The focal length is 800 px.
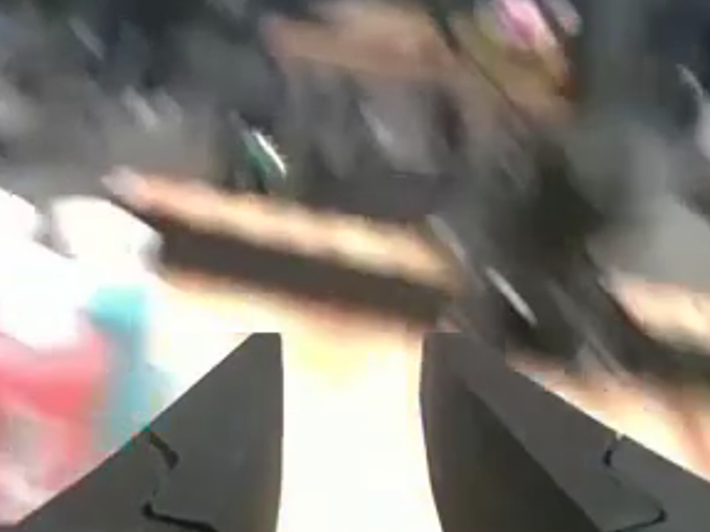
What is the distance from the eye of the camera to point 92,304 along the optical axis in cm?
30.1

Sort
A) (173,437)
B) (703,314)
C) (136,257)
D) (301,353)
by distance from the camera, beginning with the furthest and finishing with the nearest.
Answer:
(703,314)
(301,353)
(136,257)
(173,437)

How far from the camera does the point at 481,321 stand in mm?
643

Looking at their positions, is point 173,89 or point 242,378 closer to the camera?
point 242,378

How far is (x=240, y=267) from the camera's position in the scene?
2.166ft

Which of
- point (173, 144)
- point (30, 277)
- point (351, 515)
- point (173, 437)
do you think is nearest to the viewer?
point (173, 437)

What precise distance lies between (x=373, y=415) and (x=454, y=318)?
0.145m

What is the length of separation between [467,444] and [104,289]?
24.6cm

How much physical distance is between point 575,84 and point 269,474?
545 mm

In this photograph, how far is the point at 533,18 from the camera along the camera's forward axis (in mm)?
1972

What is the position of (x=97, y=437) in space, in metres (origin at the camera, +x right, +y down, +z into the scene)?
(-0.096, 0.063, 0.292)

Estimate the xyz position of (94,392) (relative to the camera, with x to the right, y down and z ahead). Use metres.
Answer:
(-0.093, 0.045, 0.280)

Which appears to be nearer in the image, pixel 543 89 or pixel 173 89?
pixel 543 89

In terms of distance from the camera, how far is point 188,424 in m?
0.075

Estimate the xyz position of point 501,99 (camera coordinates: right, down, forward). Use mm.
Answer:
(316, -364, 1759)

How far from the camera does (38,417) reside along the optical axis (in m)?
0.265

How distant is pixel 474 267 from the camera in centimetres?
69.5

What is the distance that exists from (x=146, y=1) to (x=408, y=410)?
11.715ft

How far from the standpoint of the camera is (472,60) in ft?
6.032

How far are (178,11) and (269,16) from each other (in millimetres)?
494

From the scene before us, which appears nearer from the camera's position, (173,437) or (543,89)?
(173,437)

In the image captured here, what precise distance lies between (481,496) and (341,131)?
283.3cm

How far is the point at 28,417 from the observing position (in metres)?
0.264
